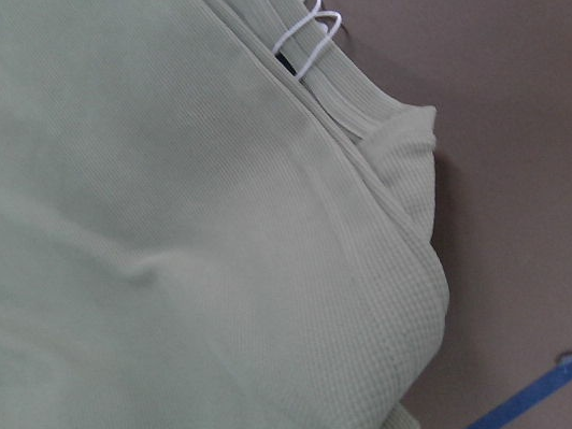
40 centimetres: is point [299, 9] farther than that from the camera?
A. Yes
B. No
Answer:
B
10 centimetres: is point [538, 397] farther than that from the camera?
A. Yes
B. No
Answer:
A
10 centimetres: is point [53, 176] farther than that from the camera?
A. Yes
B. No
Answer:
A
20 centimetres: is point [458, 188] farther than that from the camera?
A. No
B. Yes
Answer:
B
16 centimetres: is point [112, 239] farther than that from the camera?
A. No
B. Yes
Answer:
B
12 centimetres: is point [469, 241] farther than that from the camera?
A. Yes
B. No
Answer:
A
